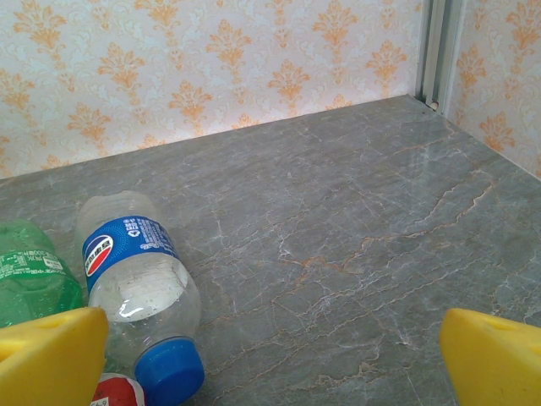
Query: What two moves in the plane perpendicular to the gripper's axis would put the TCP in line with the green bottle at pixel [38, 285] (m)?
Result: Left by 0.137 m, down by 0.055 m
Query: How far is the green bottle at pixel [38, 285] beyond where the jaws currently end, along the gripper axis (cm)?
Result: 8.0 cm
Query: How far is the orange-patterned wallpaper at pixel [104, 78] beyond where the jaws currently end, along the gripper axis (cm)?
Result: 38.7 cm
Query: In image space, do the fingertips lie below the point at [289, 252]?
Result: Yes
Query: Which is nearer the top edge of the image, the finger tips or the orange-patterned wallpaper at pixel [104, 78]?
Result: The orange-patterned wallpaper at pixel [104, 78]
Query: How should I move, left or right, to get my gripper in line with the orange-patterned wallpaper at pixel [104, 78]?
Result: Left
